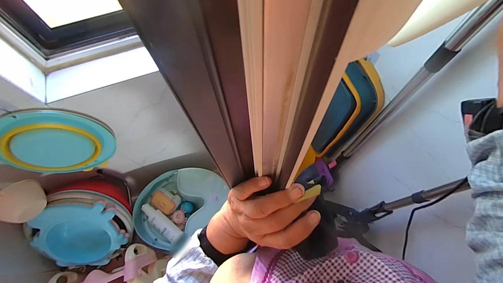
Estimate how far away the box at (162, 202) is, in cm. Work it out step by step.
Edges: (153, 193), (176, 208)
Real size ~ 13.2 cm
Apparent size = sqrt((176 - 153)**2 + (208 - 193)**2) = 27 px
Focal length ~ 230 px
Distance = focal length * real size / apparent size = 230 * 13.2 / 27 = 112.4 cm
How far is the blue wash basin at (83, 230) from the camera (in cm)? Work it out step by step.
Edges: (30, 244), (126, 237)
Real size ~ 40.1 cm
Apparent size = sqrt((126 - 30)**2 + (244 - 237)**2) = 96 px
Distance = focal length * real size / apparent size = 230 * 40.1 / 96 = 96.1 cm
